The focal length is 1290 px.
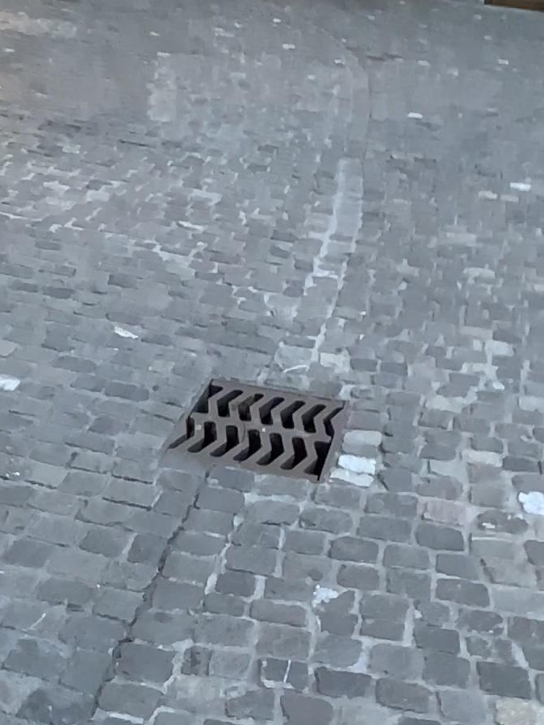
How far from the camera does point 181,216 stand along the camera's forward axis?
188 inches

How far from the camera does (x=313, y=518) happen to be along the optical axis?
2.75m

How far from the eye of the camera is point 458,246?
482 centimetres

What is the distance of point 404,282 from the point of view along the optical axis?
14.4ft

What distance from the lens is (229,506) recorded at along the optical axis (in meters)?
2.76

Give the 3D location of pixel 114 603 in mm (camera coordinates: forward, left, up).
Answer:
(2352, 283, -431)

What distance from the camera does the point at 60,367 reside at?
3.33m

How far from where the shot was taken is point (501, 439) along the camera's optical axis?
128 inches

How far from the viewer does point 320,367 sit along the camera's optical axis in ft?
11.8

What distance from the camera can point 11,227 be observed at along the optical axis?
172 inches
